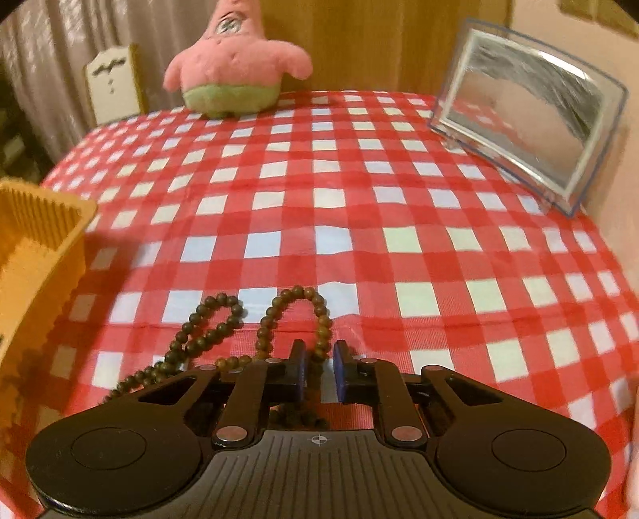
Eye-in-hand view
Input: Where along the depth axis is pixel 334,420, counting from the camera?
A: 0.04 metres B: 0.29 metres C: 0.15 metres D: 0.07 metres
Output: C
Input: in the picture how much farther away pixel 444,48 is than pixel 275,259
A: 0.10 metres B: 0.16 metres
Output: B
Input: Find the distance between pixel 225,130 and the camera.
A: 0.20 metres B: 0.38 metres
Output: B
